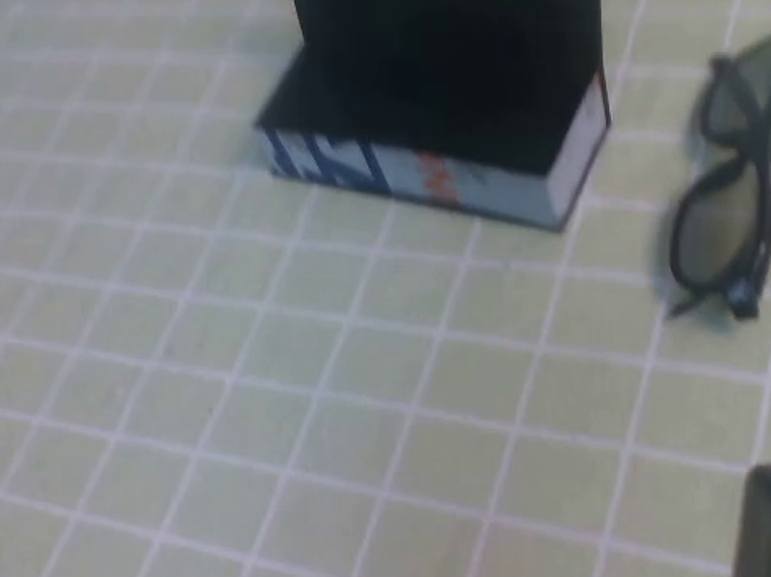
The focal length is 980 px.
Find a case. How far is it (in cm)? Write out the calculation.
Pixel: (438, 50)
Edges: (273, 92), (605, 92)
Size in the image = 605 - 273 = 332 px
Real size ≈ 16.9 cm
Distance from the camera = focal length · real size / size in the image = 980 · 16.9 / 332 = 49.9 cm
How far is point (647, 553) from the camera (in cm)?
37.5
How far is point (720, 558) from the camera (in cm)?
36.7
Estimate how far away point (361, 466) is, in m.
0.426
